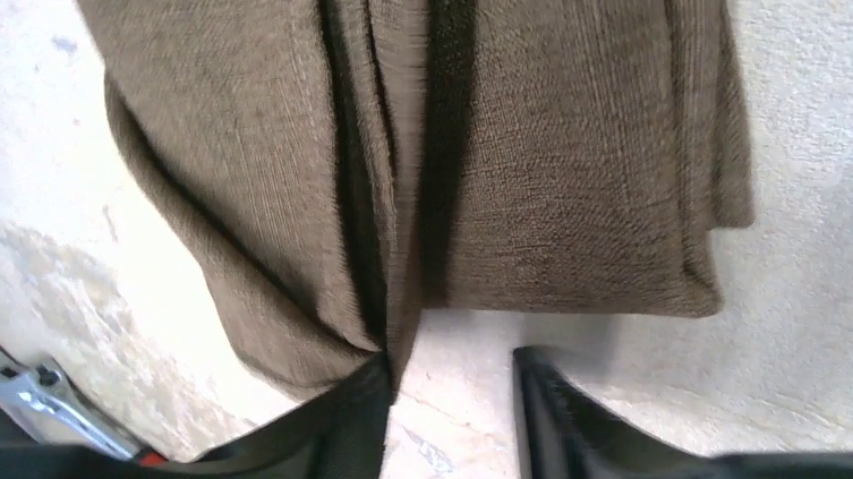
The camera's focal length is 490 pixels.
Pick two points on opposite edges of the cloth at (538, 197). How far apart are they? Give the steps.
True size ≈ 15.5 cm
Edges: (148, 197), (751, 197)
Apparent size = 751 − 148 = 603 px
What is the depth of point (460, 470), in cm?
19.7
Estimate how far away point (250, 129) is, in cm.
11.9
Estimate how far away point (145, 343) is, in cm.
23.7
